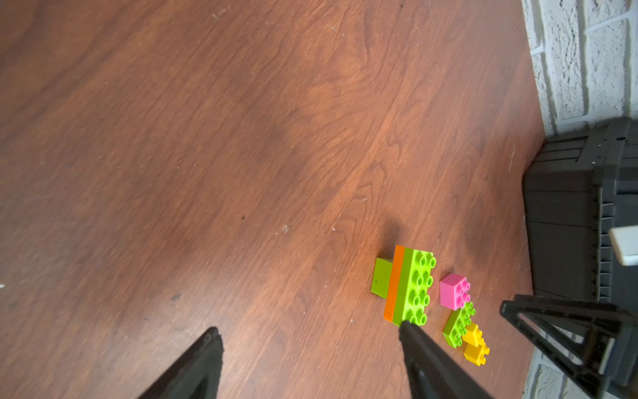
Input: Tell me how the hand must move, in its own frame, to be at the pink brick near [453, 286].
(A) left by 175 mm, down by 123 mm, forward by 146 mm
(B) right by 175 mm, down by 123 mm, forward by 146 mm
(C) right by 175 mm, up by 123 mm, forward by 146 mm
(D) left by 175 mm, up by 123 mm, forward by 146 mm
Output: (B)
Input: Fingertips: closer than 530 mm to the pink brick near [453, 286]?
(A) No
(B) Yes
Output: (B)
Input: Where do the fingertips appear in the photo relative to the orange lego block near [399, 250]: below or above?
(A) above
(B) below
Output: (B)
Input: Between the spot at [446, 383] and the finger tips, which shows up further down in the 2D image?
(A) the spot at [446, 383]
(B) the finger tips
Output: (A)
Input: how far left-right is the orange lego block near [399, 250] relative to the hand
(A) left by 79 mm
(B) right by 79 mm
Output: (B)
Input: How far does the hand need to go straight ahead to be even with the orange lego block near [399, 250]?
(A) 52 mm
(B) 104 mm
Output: (B)
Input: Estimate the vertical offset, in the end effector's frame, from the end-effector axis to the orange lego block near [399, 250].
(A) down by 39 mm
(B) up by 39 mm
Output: (A)
